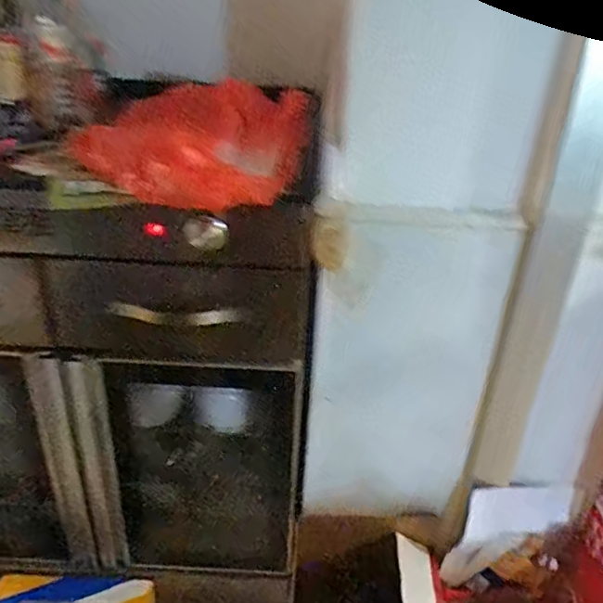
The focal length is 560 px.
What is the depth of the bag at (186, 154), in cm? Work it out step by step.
Opposite edges: (65, 141), (308, 141)
Physical size: about 33.9 cm
Size in the image = 308 - 65 = 243 px
Distance from the camera = focal length * physical size / size in the image = 560 * 33.9 / 243 = 78.1 cm
